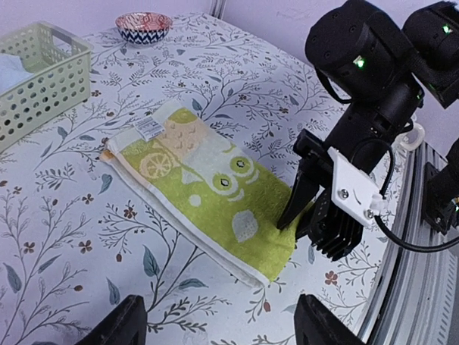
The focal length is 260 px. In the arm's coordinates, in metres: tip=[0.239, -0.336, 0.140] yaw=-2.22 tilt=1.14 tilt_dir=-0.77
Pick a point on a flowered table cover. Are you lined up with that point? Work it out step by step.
Flowered table cover: at (72, 243)
Going straight down, the gripper lands at: (184, 333)
Offset right in the image ~ -0.117 m
Offset up in the image ~ 0.070 m
Image right, in the arm's axes = (cos(yaw), sin(yaw)) = (cos(-2.22), sin(-2.22)) = (-0.605, -0.797)
Image up, in the arm's axes = (-sin(yaw), cos(yaw)) = (0.797, -0.605)
Move = offset right * image right + offset up * image up = -0.117 * (-0.605, -0.797) + 0.070 * (0.797, -0.605) = (0.127, 0.051) m
New position = tip + move = (0.239, -0.336) + (0.127, 0.051) = (0.366, -0.285) m
Distance to move = sqrt(0.127**2 + 0.051**2) = 0.137 m
Lined up (within 0.02 m)? 0.137 >= 0.02, so no
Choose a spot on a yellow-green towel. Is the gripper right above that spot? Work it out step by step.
Yellow-green towel: at (217, 195)
Going straight down, the gripper lands at: (184, 333)
Offset right in the image ~ 0.026 m
Offset up in the image ~ 0.145 m
Image right, in the arm's axes = (cos(yaw), sin(yaw)) = (cos(-2.22), sin(-2.22)) = (-0.605, -0.797)
Image up, in the arm's axes = (-sin(yaw), cos(yaw)) = (0.797, -0.605)
Move = offset right * image right + offset up * image up = 0.026 * (-0.605, -0.797) + 0.145 * (0.797, -0.605) = (0.100, -0.108) m
New position = tip + move = (0.239, -0.336) + (0.100, -0.108) = (0.339, -0.444) m
Distance to move = sqrt(0.100**2 + (-0.108)**2) = 0.147 m
Lined up (within 0.02 m)? 0.147 >= 0.02, so no
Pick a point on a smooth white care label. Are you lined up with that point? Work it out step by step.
Smooth white care label: at (148, 127)
Going straight down, the gripper lands at: (184, 333)
Offset right in the image ~ -0.067 m
Offset up in the image ~ 0.232 m
Image right, in the arm's axes = (cos(yaw), sin(yaw)) = (cos(-2.22), sin(-2.22)) = (-0.605, -0.797)
Image up, in the arm's axes = (-sin(yaw), cos(yaw)) = (0.797, -0.605)
Move = offset right * image right + offset up * image up = -0.067 * (-0.605, -0.797) + 0.232 * (0.797, -0.605) = (0.225, -0.087) m
New position = tip + move = (0.239, -0.336) + (0.225, -0.087) = (0.464, -0.423) m
Distance to move = sqrt(0.225**2 + (-0.087)**2) = 0.241 m
Lined up (within 0.02 m)? 0.241 >= 0.02, so no
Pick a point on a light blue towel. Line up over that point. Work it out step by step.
Light blue towel: at (6, 72)
Going straight down, the gripper lands at: (184, 333)
Offset right in the image ~ -0.288 m
Offset up in the image ~ 0.254 m
Image right, in the arm's axes = (cos(yaw), sin(yaw)) = (cos(-2.22), sin(-2.22)) = (-0.605, -0.797)
Image up, in the arm's axes = (-sin(yaw), cos(yaw)) = (0.797, -0.605)
Move = offset right * image right + offset up * image up = -0.288 * (-0.605, -0.797) + 0.254 * (0.797, -0.605) = (0.377, 0.076) m
New position = tip + move = (0.239, -0.336) + (0.377, 0.076) = (0.616, -0.260) m
Distance to move = sqrt(0.377**2 + 0.076**2) = 0.385 m
Already lined up (within 0.02 m)? 0.385 >= 0.02, so no
